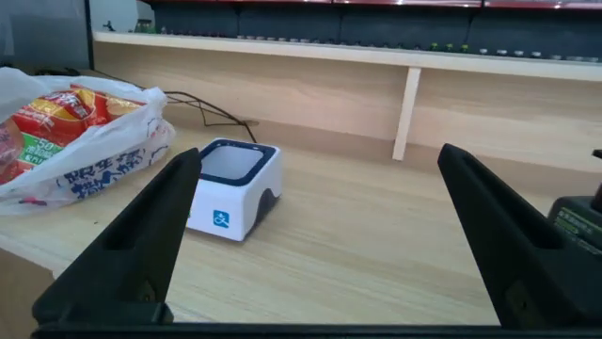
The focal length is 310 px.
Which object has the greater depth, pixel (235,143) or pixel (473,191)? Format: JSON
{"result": "pixel (235,143)"}
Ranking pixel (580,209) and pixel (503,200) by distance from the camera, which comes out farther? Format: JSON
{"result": "pixel (580,209)"}
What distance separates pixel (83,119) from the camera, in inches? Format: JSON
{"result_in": 17.1}
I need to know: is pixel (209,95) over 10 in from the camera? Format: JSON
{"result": true}
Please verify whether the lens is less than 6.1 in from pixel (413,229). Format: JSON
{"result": false}
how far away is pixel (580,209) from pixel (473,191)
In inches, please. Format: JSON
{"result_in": 7.2}
